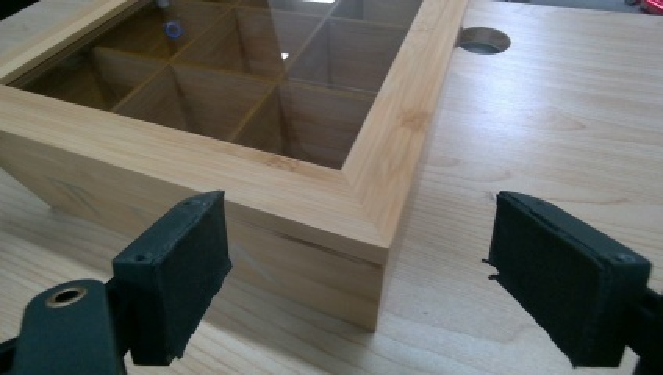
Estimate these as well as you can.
[INFO] depth excess of pixel column 422, row 291 over pixel column 175, row 260 (millimeters): 110
[INFO] closer to camera (pixel column 174, row 22 vs pixel column 35, row 124): pixel column 35, row 124
[INFO] Distance (pixel column 422, row 291, pixel column 35, row 124) (millimeters): 204
